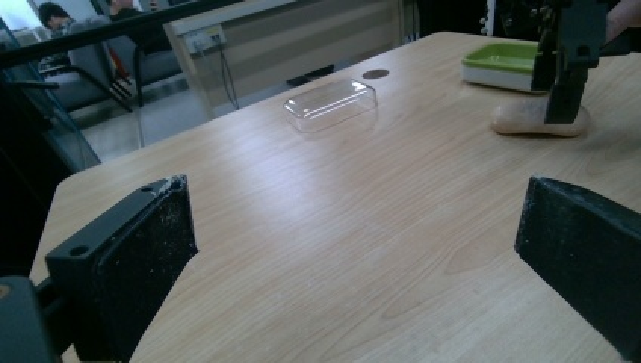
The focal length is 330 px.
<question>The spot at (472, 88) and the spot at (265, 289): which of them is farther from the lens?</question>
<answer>the spot at (472, 88)</answer>
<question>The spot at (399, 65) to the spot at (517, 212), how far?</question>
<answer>43.1 cm</answer>
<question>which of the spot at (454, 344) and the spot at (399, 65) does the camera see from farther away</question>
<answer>the spot at (399, 65)</answer>
